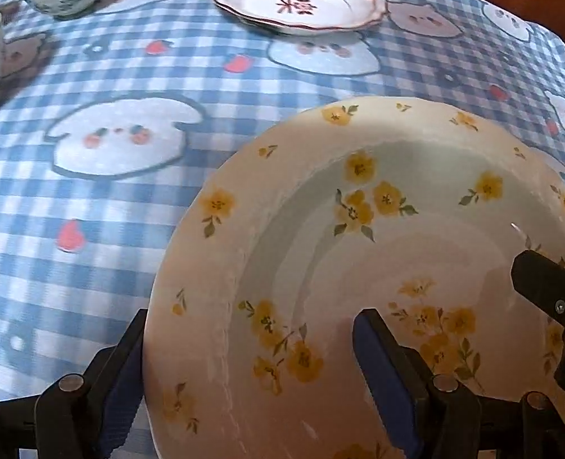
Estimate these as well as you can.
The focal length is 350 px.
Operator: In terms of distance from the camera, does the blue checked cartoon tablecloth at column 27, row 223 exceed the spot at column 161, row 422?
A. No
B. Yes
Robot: B
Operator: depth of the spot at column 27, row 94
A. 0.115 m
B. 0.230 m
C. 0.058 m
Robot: B
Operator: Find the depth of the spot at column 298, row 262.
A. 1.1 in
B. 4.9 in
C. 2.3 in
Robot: B
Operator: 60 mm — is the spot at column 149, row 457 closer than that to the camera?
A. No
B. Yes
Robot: A
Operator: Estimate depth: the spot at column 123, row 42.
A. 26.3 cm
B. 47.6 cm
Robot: A
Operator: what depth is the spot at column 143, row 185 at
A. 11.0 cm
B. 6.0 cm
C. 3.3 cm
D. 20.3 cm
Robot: D
